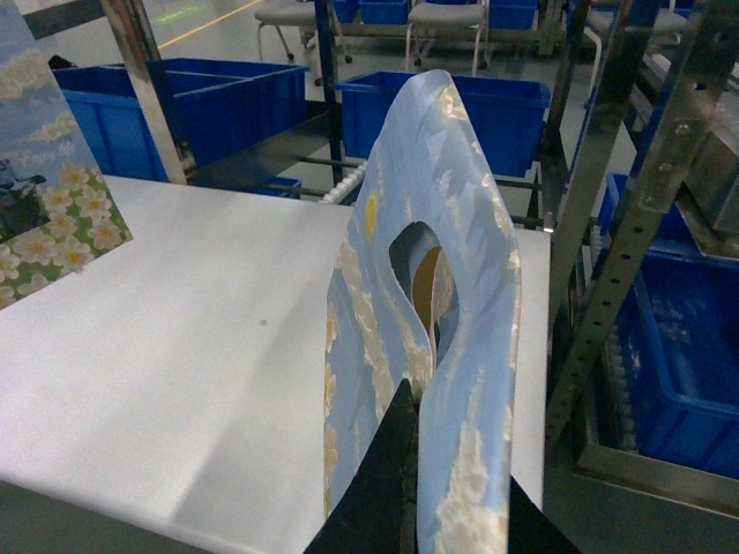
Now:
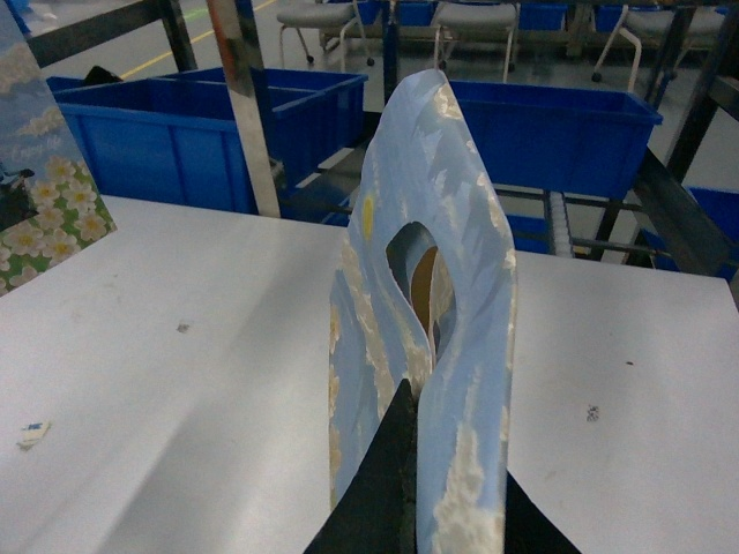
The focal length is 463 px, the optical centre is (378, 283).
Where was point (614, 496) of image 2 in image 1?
hidden
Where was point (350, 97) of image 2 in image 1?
[289, 86]
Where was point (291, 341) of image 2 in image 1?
[167, 279]
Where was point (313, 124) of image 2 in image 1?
[242, 107]
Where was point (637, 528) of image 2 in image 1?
hidden
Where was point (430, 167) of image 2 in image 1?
moved
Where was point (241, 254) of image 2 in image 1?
[145, 213]
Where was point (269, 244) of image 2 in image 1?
[171, 205]
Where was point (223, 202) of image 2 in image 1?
[146, 174]
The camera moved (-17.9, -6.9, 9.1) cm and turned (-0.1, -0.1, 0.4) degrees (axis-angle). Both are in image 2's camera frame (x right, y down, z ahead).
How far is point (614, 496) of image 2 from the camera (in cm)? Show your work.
Match in image 1: hidden, so can't triangulate
Estimated depth ≈ 37.3 cm
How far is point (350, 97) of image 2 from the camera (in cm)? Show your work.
Match in image 1: (289, 86)
Lens distortion: small
Without the rotation = (289, 86) rotated by (0.1, 0.1, -0.4) degrees = (288, 86)
Parallax in x = 288 − 350 = -62 px
Pixels from centre = 288 − 378 = -90 px
Depth = (focal length × move right − pixels from centre × move ahead) / parallax = (463 × (-17.9) − (-90) × 9.1) / (-62) = (-8287.7 − (-819)) / (-62) = -7468.7 / (-62) = 120.5 cm
